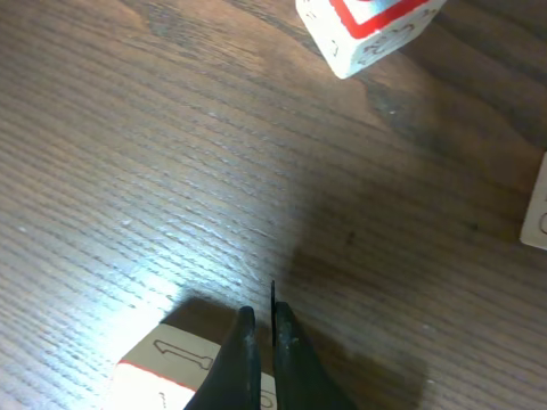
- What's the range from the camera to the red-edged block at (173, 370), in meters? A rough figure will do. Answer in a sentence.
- The range from the camera to the red-edged block at (173, 370) is 0.10 meters.
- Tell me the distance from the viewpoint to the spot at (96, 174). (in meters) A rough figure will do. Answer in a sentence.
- The range from the camera to the spot at (96, 174) is 0.13 meters.
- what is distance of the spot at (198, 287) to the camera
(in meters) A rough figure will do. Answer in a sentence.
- The camera is separated from the spot at (198, 287) by 0.13 meters.
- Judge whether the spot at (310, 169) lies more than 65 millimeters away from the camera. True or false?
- True
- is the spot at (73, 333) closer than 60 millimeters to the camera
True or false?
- False
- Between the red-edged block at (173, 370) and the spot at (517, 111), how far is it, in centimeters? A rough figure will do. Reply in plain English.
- Straight-line distance, the spot at (517, 111) to the red-edged block at (173, 370): 13 centimeters.
